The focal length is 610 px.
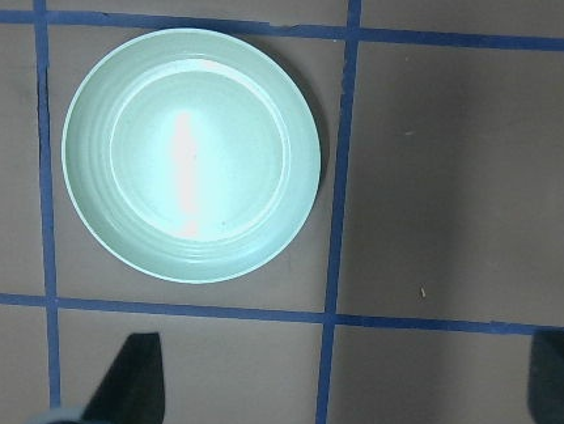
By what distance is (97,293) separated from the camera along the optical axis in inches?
20.44

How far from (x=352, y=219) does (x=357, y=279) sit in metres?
0.05

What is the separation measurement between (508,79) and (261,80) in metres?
0.19

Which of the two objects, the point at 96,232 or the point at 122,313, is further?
the point at 122,313

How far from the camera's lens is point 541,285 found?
19.67 inches

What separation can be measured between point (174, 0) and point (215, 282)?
0.23 m

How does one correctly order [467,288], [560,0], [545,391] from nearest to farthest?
[545,391], [560,0], [467,288]

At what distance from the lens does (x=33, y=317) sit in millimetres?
526

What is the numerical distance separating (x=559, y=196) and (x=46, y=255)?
0.43 m

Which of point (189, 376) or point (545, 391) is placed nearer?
point (545, 391)

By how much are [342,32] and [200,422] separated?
35.3cm

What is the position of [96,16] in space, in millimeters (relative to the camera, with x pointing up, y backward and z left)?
(153, -472, 145)

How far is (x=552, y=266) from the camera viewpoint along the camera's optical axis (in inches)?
19.52

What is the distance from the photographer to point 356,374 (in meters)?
0.52

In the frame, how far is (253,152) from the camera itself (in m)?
0.48

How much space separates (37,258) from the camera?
0.52 m

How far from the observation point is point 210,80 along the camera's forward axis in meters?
0.47

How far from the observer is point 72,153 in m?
0.48

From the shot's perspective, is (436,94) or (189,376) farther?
(189,376)

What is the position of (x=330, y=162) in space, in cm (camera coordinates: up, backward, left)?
(4.0, -48.7, -3.9)

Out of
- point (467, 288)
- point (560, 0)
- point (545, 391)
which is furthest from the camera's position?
point (467, 288)

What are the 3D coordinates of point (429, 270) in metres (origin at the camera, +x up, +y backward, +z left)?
(-0.048, -0.502, -0.123)

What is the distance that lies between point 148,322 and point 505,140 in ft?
1.09
